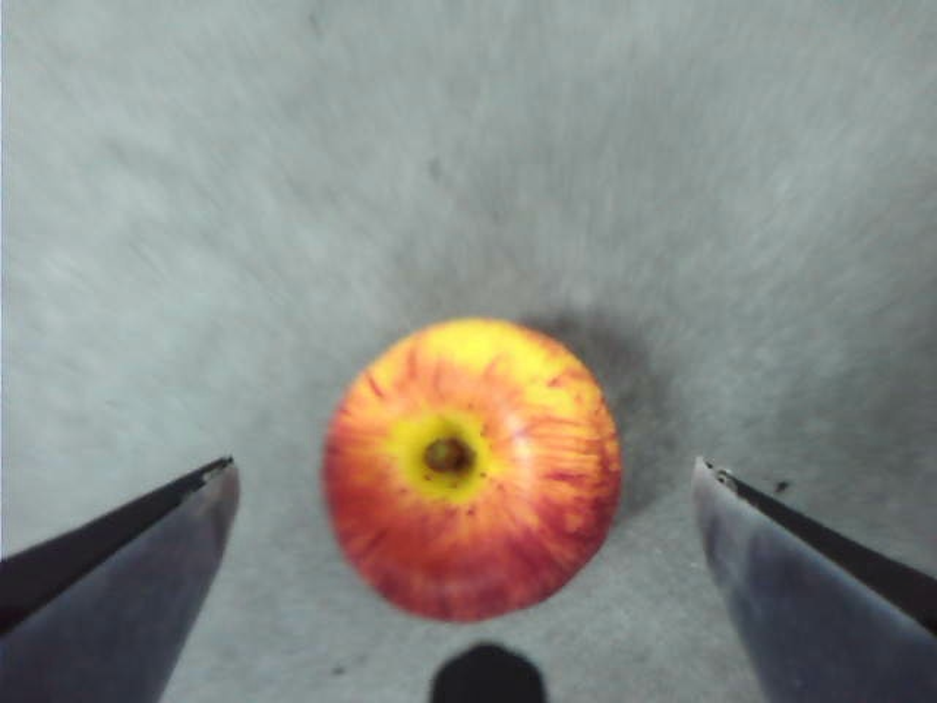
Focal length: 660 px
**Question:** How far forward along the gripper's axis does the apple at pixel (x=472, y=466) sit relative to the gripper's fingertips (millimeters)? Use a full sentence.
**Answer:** The approach depth from the fingertips to the apple at pixel (x=472, y=466) is about 6 mm.

